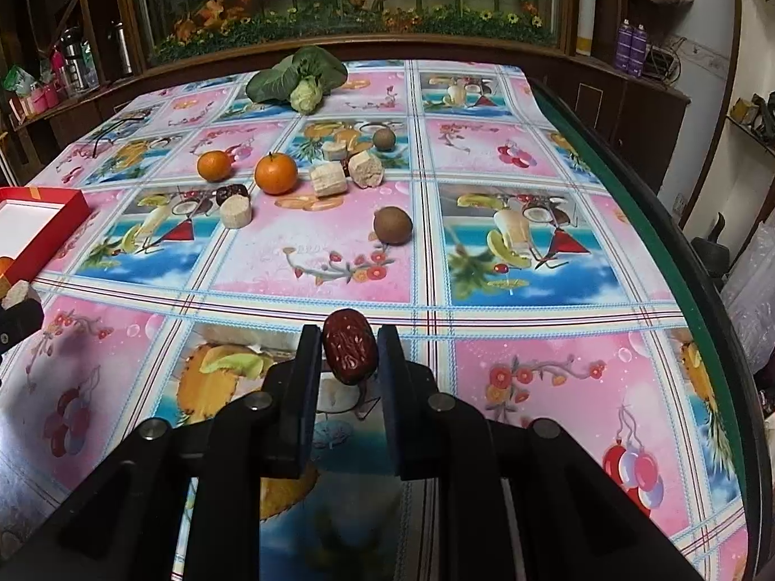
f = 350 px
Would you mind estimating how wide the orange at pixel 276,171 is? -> Something like 3.5 cm.
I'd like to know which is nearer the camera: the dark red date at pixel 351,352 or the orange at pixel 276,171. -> The nearer one is the dark red date.
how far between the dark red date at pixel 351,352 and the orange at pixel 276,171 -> Around 18.7 cm.
